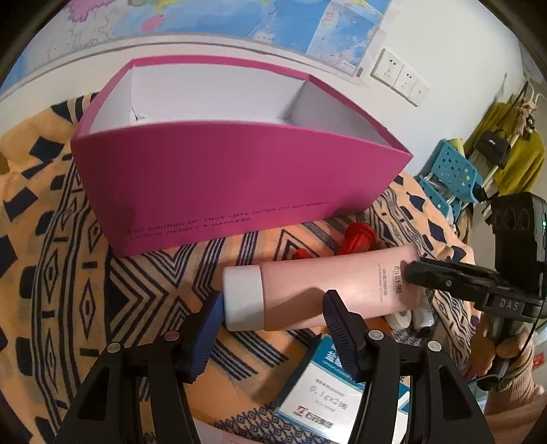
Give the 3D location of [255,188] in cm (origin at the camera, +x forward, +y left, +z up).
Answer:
(13.8, 1.3, 3.5)

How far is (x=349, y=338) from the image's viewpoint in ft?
0.24

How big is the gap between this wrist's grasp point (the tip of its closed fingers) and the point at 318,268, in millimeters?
33

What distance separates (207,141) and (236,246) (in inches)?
3.92

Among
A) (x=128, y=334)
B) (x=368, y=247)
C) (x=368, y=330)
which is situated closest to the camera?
(x=368, y=330)

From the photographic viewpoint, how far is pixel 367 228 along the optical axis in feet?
0.65

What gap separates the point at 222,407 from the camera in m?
0.10

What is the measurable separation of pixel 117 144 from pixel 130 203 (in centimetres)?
4.1

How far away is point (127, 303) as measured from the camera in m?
0.12

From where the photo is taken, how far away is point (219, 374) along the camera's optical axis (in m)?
0.11

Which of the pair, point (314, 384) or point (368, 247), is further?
point (368, 247)

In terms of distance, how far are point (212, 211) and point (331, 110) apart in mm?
259

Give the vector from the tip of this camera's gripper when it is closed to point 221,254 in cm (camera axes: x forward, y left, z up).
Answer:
(3.5, 4.2, 2.3)

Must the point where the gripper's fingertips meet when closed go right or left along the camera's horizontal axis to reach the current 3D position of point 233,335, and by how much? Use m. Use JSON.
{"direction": "left", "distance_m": 0.028}

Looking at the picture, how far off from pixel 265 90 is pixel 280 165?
257 mm

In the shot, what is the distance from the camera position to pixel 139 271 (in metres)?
0.13

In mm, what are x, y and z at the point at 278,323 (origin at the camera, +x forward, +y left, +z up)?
(123, -2, -51)

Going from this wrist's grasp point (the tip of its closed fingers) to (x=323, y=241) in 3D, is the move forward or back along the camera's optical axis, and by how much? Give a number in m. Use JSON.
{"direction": "forward", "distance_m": 0.080}

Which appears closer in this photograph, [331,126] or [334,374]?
[334,374]

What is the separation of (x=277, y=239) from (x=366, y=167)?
107 mm

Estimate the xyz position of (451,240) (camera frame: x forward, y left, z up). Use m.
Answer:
(0.324, -0.367, 0.000)

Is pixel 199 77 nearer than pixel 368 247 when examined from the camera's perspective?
No

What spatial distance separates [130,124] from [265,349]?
0.33m

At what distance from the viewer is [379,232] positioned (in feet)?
0.82

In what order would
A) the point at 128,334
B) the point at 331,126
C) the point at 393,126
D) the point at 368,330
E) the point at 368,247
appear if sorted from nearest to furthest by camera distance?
the point at 368,330, the point at 128,334, the point at 368,247, the point at 331,126, the point at 393,126

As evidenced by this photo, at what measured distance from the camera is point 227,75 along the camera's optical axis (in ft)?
0.78

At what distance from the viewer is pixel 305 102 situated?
311 mm
